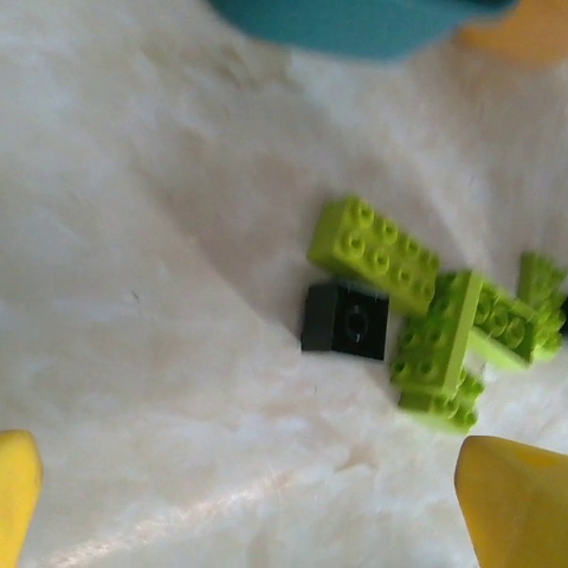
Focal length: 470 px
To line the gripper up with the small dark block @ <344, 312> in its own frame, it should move 0.041 metres right and 0.024 metres down.
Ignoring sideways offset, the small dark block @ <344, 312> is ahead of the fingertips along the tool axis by 0.103 metres.
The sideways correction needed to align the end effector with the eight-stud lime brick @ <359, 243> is 0.049 metres right.
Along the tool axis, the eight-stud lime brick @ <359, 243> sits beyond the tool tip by 0.126 metres.
